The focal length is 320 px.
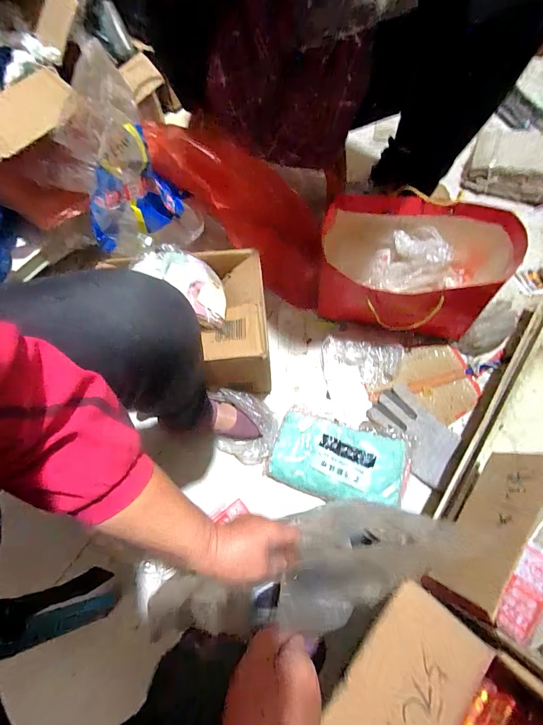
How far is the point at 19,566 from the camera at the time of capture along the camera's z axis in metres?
0.526

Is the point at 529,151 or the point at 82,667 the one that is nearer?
the point at 82,667

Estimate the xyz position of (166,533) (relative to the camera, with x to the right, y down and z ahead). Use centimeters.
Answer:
(-9.4, 15.3, 28.9)

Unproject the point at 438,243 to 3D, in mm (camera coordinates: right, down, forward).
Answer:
(317, -226, 610)

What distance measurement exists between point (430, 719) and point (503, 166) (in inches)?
39.71

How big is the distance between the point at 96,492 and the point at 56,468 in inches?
1.40

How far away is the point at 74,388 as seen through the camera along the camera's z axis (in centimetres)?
23.8

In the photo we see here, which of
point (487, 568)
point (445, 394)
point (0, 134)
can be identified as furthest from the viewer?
point (445, 394)

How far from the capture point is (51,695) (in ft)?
1.678

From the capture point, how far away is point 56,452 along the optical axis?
0.230 meters

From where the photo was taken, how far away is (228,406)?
2.105 feet

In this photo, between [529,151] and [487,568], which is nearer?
[487,568]

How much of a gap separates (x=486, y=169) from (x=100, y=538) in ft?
3.846

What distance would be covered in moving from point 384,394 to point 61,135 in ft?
2.435

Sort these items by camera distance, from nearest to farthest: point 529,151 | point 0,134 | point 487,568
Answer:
point 487,568 → point 0,134 → point 529,151

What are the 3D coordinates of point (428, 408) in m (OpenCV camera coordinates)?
(0.327, 0.096, 0.670)

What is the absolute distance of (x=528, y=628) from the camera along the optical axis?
338 millimetres

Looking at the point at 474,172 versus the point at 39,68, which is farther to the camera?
the point at 474,172

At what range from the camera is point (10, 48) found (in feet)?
1.731

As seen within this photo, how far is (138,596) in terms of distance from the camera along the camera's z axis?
567mm

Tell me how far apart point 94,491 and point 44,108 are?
2.066 feet

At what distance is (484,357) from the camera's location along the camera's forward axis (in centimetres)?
69.3

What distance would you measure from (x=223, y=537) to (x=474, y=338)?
60.7cm
